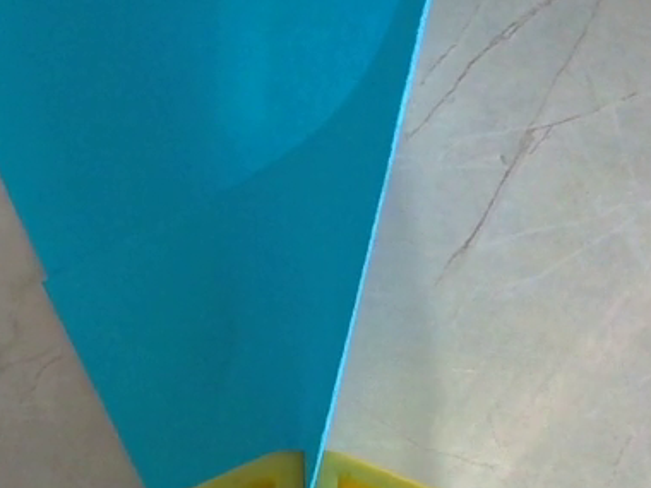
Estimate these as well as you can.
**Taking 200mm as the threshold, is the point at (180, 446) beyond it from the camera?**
No

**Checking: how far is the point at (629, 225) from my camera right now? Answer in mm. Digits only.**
113

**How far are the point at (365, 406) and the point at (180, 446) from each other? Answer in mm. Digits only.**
30

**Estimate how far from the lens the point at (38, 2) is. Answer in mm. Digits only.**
101

